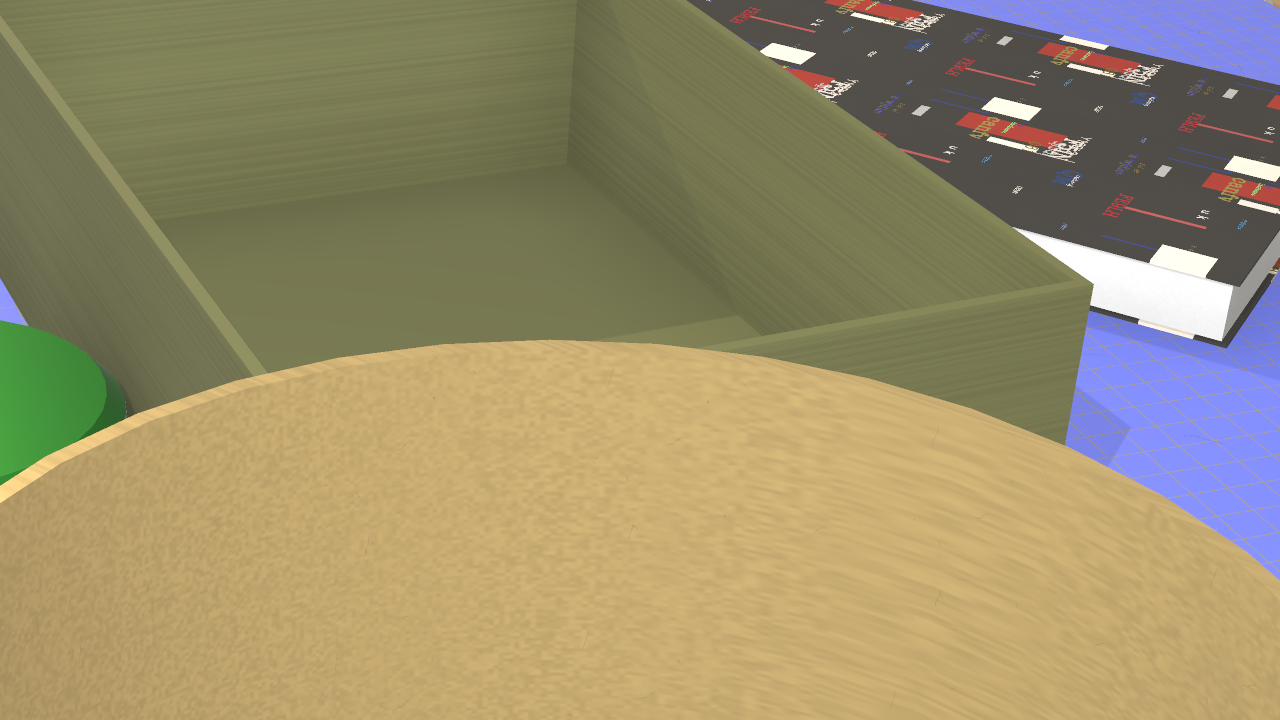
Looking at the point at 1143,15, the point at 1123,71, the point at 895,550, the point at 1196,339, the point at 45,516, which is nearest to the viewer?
the point at 45,516

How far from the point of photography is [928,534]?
1.252 ft

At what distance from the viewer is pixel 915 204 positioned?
559mm

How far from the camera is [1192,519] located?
0.348 meters

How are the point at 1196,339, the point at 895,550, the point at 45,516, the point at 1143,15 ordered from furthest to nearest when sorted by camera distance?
the point at 1143,15 → the point at 1196,339 → the point at 895,550 → the point at 45,516

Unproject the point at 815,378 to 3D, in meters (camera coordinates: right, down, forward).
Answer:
(0.028, 0.003, 0.379)

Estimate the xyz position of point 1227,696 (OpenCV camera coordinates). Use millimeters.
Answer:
(85, 49, 344)

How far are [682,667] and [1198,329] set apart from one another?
0.298 m

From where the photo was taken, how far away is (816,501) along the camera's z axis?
1.273ft

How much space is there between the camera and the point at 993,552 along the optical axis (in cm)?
37.5

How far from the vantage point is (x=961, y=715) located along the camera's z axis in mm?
390

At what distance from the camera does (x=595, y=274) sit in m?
0.662

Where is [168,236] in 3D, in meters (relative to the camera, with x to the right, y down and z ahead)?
(-0.132, -0.035, 0.663)

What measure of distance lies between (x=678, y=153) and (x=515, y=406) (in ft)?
0.942

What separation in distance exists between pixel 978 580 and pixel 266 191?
1.168 ft

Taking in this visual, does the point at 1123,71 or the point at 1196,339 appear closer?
the point at 1196,339

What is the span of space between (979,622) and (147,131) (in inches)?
13.91

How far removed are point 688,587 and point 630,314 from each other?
0.246m

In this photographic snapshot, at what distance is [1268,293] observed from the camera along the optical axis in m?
0.690

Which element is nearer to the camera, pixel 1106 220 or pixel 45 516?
pixel 45 516

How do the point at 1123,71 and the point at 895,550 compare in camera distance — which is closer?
the point at 895,550

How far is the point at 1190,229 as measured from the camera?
67.7cm

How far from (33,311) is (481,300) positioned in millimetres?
118
